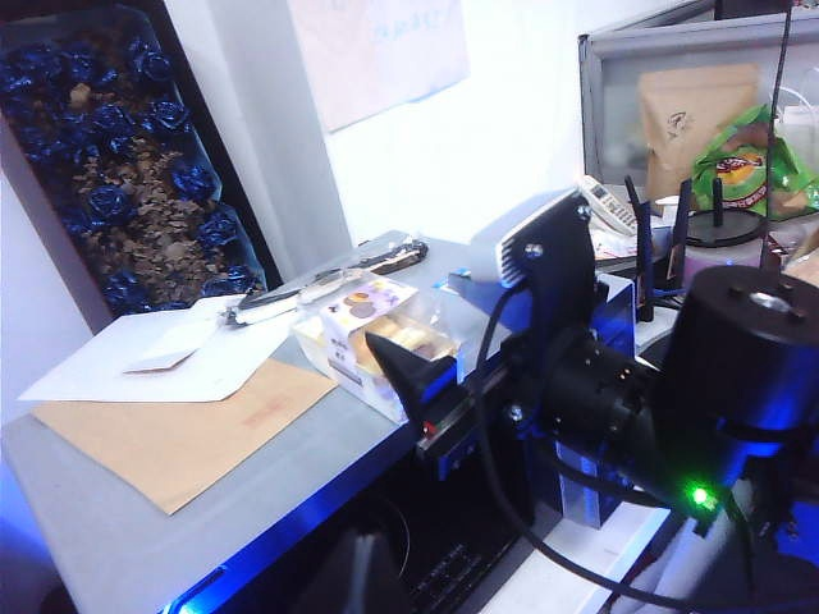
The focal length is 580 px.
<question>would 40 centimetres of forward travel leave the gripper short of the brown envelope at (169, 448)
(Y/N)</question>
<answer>N</answer>
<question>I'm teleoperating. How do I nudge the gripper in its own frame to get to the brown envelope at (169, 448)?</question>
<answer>17 centimetres left, then 20 centimetres down, then 24 centimetres forward</answer>
